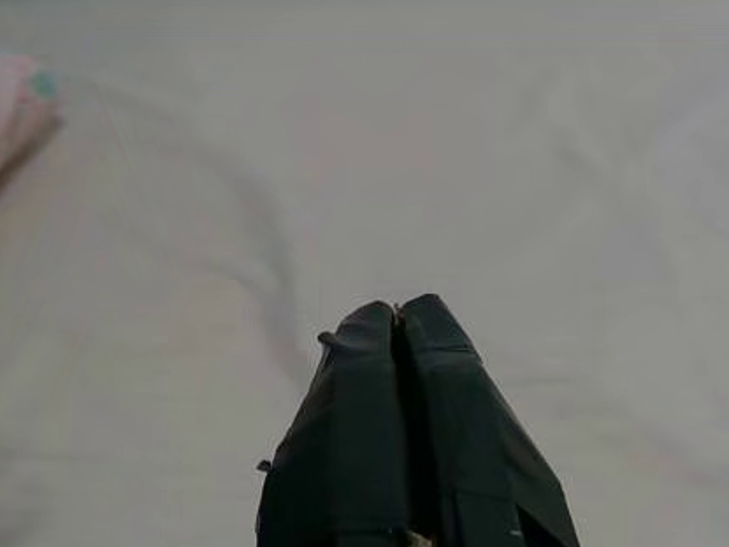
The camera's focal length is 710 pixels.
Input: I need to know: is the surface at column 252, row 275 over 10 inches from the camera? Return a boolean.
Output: true
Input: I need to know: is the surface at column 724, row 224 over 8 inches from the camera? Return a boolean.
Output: true
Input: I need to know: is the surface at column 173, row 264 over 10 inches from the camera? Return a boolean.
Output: true
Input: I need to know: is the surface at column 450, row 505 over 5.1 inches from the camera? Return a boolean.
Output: false
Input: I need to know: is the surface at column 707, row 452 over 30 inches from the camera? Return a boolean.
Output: false
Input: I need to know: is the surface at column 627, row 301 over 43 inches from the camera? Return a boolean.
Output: false
